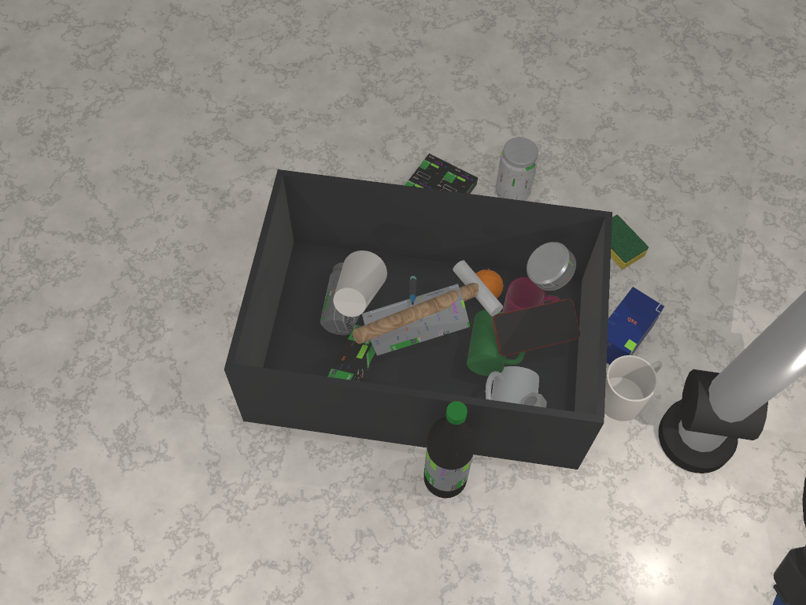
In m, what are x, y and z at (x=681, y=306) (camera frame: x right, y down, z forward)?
(0.539, 0.008, 1.746)

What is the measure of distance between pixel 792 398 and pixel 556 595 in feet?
1.910

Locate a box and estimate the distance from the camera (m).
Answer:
(421, 326), 1.560 m

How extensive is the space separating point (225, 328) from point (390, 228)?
1.200 ft

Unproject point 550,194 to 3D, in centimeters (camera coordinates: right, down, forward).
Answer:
(30.7, -22.5, 187.3)

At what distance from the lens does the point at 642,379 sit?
163.0cm

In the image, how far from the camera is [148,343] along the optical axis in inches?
66.58

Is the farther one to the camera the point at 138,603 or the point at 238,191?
the point at 238,191

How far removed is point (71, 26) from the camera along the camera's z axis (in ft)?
6.843

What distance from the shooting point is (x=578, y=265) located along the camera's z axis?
1727mm

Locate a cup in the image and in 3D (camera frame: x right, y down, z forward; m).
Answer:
(359, 282), at (-0.075, -0.034, 1.547)

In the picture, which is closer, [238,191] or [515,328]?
[515,328]

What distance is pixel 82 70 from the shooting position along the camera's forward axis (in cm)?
202.0

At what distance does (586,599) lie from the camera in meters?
1.475

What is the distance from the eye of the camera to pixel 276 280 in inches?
66.28

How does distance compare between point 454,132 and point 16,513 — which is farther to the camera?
point 454,132

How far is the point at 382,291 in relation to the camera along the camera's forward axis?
68.87 inches

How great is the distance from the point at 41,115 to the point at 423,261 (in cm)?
90.3

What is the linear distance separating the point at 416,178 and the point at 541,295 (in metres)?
0.392
